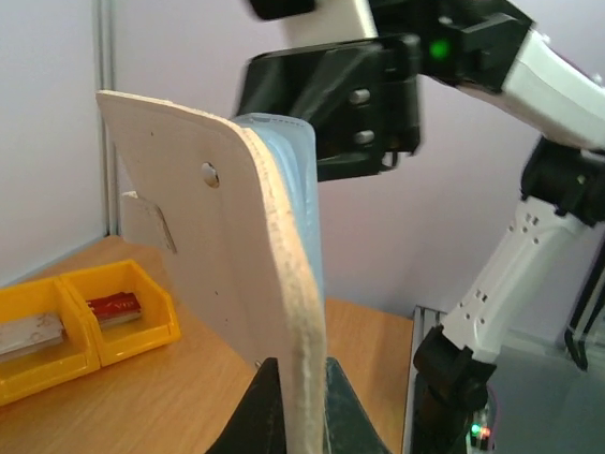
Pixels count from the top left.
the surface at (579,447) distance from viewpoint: 22.9 in
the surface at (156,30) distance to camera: 32.2 in
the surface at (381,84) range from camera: 8.4 in
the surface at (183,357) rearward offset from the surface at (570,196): 8.3 in
